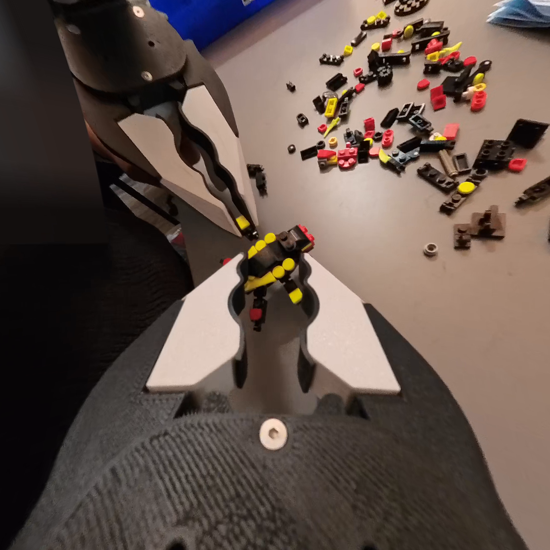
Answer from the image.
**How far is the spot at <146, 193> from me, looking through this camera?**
1.597 m

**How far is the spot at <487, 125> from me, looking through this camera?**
0.166 m

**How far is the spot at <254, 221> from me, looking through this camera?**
0.173 m

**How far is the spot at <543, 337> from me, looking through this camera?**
0.117 m

